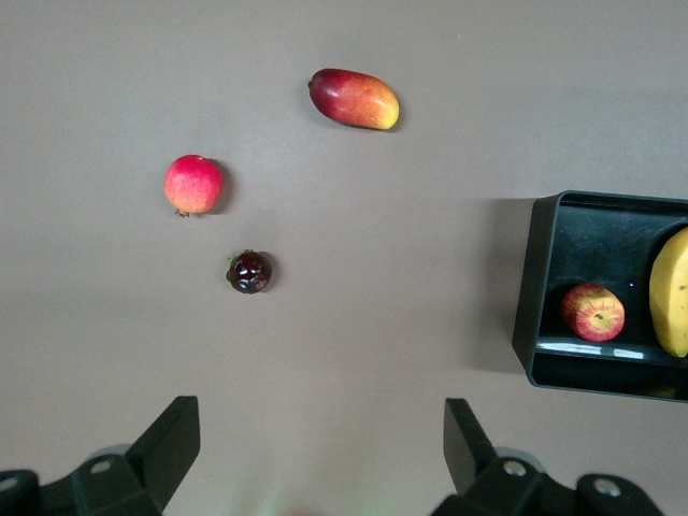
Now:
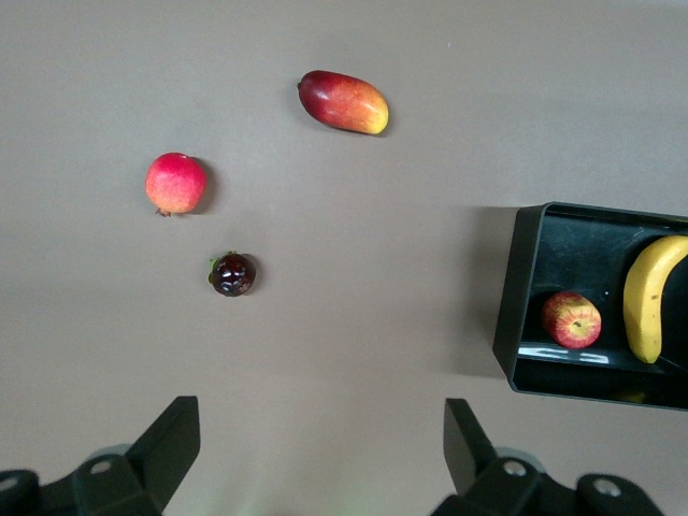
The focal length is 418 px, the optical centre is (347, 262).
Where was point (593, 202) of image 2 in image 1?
[614, 191]
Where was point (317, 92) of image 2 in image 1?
[327, 90]
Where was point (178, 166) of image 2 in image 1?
[195, 167]
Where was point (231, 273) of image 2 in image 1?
[248, 271]
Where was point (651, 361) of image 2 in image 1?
[682, 355]
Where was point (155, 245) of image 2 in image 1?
[175, 245]
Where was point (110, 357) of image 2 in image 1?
[135, 354]
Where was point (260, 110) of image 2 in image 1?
[273, 110]
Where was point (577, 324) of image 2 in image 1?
[599, 316]
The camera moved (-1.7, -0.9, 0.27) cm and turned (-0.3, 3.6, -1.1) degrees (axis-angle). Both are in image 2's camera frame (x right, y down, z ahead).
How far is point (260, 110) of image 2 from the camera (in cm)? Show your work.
Same point in image 1: (273, 110)
Lens distortion: small
With the camera's turn undone = (273, 110) rotated by (0.3, -3.6, 1.1) degrees = (248, 104)
Parallax in x = 248 − 260 = -12 px
Pixels from centre = 248 − 347 = -99 px
Depth = (focal length × move right − pixels from centre × move ahead) / parallax = (418 × (-1.7) − (-99) × 0.27) / (-12) = (-710.6 − (-26.73)) / (-12) = -683.87 / (-12) = 57.0 cm
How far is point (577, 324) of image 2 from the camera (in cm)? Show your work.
Same point in image 1: (599, 316)
Lens distortion: small
With the camera's turn undone = (599, 316) rotated by (0.3, -3.6, 1.1) degrees = (563, 316)
Parallax in x = 563 − 577 = -14 px
Pixels from centre = 563 − 347 = 216 px
Depth = (focal length × move right − pixels from centre × move ahead) / parallax = (418 × (-1.7) − 216 × 0.27) / (-14) = (-710.6 − 58.32) / (-14) = -768.92 / (-14) = 54.9 cm
